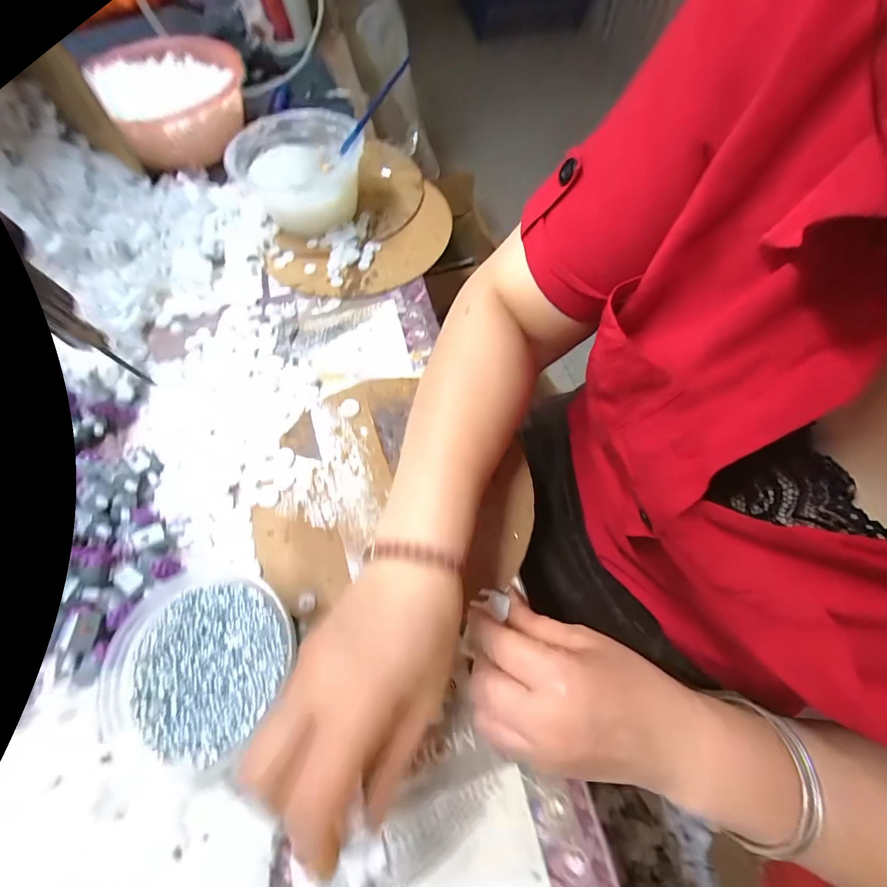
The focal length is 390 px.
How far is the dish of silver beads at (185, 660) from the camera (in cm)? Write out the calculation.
Edge pixels: (101, 667), (291, 667)
Actual size ≈ 12.1 cm
Size in pixels = 291 − 101 = 190 px
Depth = focal length × actual size ÷ size in pixels = 390 × 12.1 ÷ 190 = 24.8 cm
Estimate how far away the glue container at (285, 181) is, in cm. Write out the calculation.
Edge pixels: (223, 157), (361, 157)
Actual size ≈ 16.3 cm
Size in pixels = 361 − 223 = 138 px
Depth = focal length × actual size ÷ size in pixels = 390 × 16.3 ÷ 138 = 46.1 cm
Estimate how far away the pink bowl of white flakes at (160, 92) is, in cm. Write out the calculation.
Edge pixels: (84, 77), (245, 77)
Actual size ≈ 22.8 cm
Size in pixels = 245 − 84 = 161 px
Depth = focal length × actual size ÷ size in pixels = 390 × 22.8 ÷ 161 = 55.2 cm
